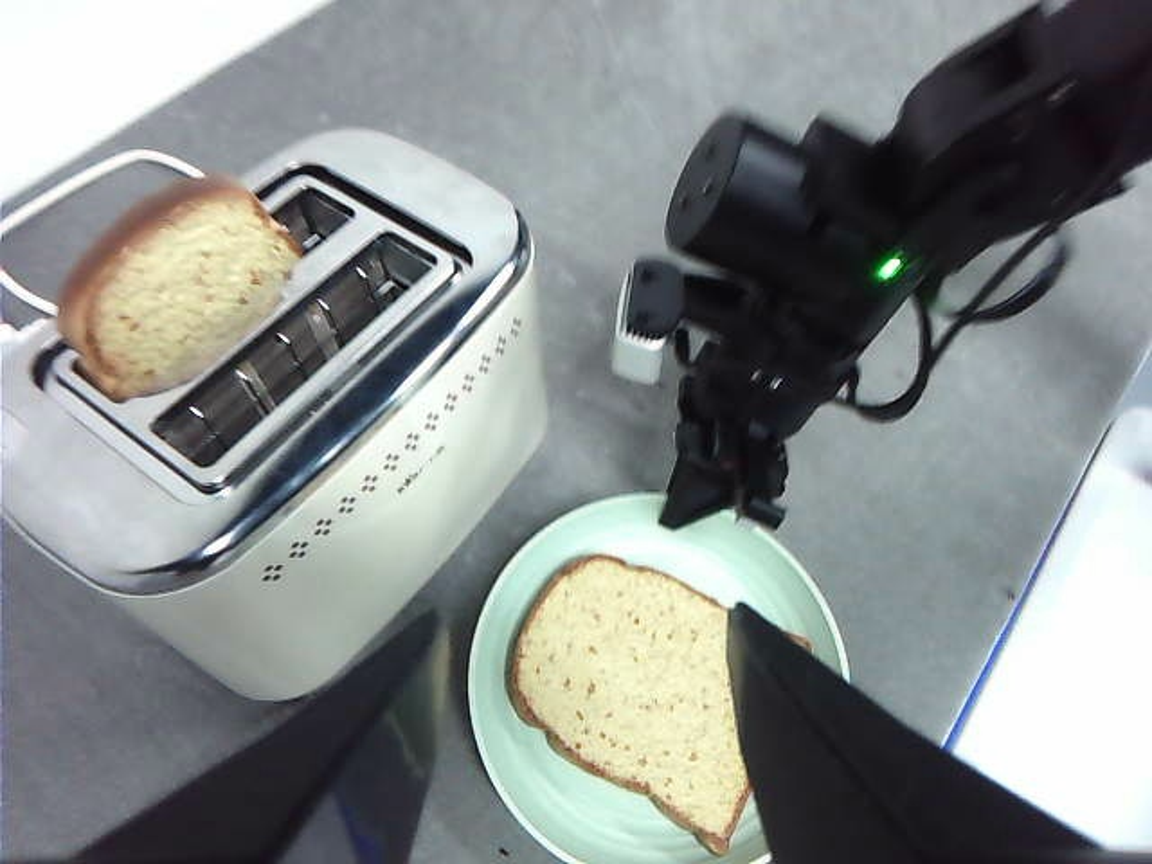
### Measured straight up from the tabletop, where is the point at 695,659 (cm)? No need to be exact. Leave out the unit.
3

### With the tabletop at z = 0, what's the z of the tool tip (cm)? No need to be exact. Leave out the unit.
35

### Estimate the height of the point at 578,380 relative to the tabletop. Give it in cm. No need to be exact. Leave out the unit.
0

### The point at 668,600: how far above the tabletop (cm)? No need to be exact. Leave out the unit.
3

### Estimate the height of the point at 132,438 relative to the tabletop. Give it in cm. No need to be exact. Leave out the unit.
18

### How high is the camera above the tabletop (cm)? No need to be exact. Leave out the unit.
47

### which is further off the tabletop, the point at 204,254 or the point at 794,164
point at 794,164

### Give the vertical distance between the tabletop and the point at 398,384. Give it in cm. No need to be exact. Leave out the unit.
18

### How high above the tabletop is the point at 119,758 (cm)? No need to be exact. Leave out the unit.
0

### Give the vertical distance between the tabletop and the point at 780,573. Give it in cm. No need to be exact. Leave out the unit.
2

